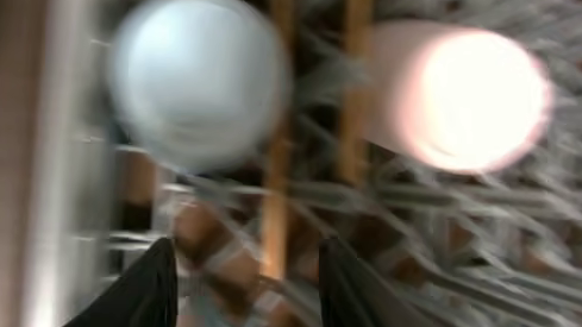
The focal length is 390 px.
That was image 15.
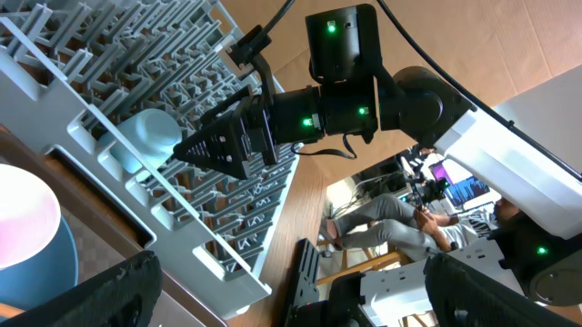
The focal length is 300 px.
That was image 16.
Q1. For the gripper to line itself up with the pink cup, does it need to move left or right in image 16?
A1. left

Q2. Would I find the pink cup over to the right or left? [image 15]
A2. right

